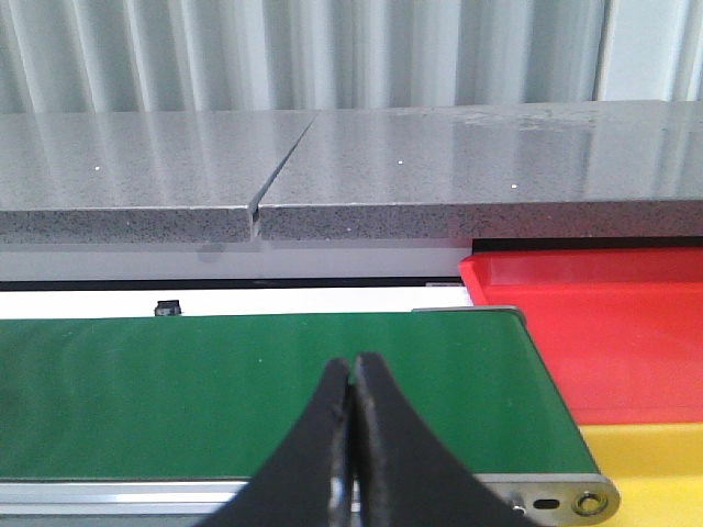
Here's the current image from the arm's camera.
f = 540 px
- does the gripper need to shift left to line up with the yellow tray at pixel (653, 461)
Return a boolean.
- false
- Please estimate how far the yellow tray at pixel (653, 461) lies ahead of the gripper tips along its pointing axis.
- 0.150 metres
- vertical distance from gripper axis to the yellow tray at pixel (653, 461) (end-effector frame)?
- 0.153 metres down
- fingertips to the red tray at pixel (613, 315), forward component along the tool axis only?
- 0.329 metres
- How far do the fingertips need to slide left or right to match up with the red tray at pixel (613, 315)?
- 0.234 metres right
